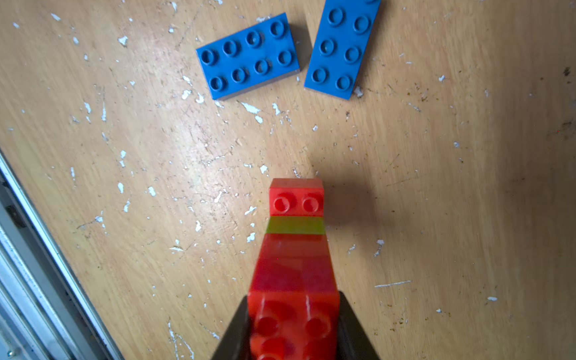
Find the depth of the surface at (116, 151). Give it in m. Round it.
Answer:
Approximately 0.19 metres.
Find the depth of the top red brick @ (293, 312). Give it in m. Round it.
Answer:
Approximately 0.07 metres.
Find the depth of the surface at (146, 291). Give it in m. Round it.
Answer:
Approximately 0.23 metres.
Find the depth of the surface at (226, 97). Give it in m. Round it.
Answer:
Approximately 0.16 metres.
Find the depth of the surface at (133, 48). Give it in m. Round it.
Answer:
Approximately 0.16 metres.
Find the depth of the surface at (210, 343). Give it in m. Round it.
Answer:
Approximately 0.24 metres.
